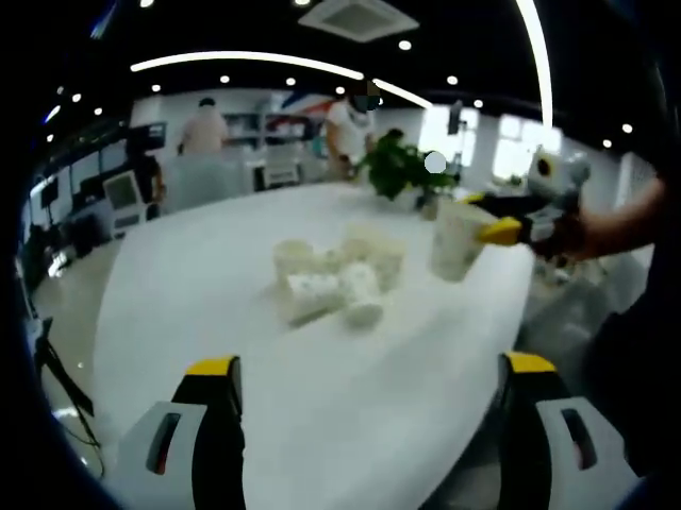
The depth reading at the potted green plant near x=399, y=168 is 761 mm.
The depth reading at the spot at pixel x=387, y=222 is 787 mm.
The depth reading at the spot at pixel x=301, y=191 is 1127 mm.
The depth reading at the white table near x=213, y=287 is 378 mm.
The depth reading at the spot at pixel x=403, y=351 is 305 mm.
